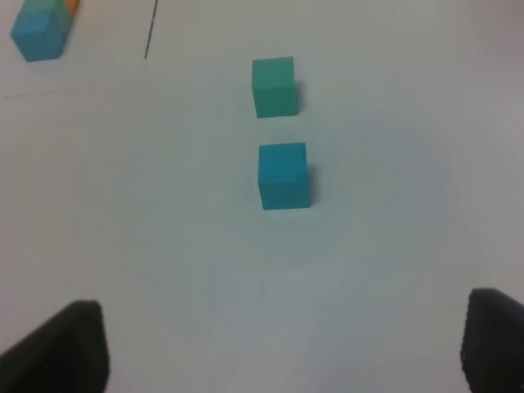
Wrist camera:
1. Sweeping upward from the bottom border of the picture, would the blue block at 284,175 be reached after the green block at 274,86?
No.
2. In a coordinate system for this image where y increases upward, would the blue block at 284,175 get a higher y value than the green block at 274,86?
No.
